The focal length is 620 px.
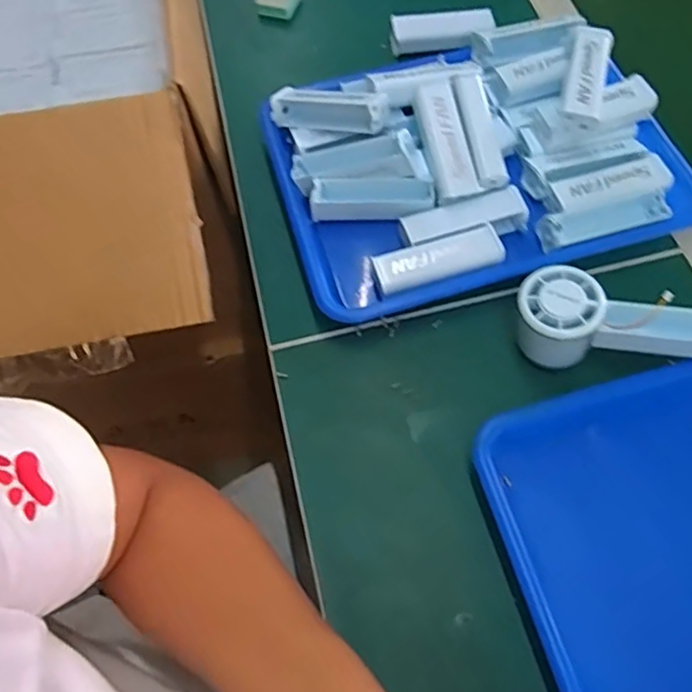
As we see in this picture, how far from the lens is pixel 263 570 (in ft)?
1.113

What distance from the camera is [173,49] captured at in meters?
0.490

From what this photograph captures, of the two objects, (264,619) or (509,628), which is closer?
(264,619)

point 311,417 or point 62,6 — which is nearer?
point 311,417

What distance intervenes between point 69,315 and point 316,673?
301mm

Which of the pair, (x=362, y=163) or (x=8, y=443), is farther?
(x=362, y=163)

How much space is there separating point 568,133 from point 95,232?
385mm

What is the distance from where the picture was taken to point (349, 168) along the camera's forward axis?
0.506 metres

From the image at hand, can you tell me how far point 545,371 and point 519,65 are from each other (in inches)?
10.87

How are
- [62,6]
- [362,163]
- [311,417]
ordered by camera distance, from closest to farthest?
[311,417]
[362,163]
[62,6]

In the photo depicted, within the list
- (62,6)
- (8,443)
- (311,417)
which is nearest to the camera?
(8,443)

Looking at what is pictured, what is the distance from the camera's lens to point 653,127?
526 mm

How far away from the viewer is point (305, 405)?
459 millimetres

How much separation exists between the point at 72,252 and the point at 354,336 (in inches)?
8.60

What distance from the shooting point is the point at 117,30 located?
54.7cm

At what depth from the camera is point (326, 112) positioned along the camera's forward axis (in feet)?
1.757

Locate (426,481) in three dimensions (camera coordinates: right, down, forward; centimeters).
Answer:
(5.6, 9.3, 43.4)

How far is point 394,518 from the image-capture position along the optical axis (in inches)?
16.82

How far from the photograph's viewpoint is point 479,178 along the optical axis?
0.487 meters

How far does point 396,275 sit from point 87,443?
248mm

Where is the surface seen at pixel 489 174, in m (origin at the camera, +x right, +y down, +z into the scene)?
(0.115, -0.138, 0.488)

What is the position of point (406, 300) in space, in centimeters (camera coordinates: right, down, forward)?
(4.6, -3.5, 46.9)

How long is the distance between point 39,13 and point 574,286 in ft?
1.755
